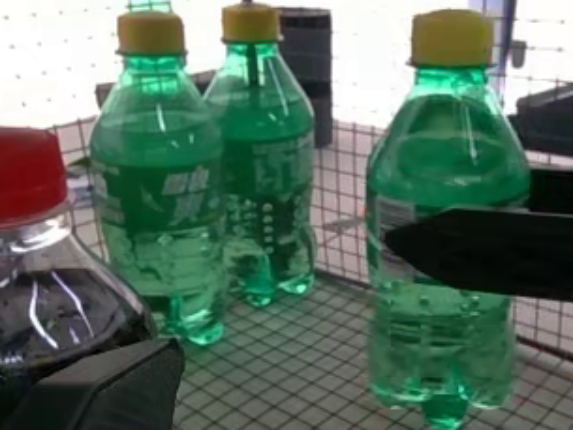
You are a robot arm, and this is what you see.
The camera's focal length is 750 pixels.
* **the green bottle @ (451, 156) distance from the point at (491, 226):** 3 centimeters
* **range the point at (433, 49) to the point at (508, 331):** 11 centimeters
* **farthest of the point at (303, 166) and the green bottle @ (451, 156):** the point at (303, 166)
* **depth reading for the point at (192, 213):** 34 centimeters
* **the point at (387, 261) distance to camera:** 28 centimeters
* **the point at (491, 226) depth from viewpoint:** 23 centimeters
